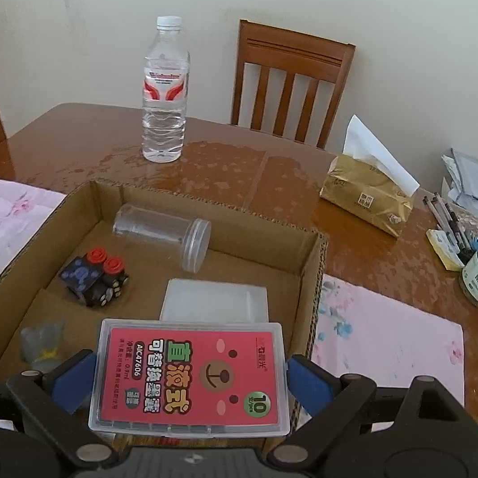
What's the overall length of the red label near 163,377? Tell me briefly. About 7.1 centimetres, I think.
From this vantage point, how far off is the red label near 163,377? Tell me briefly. Approximately 13.1 centimetres.
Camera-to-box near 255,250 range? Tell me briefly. About 33.6 centimetres.
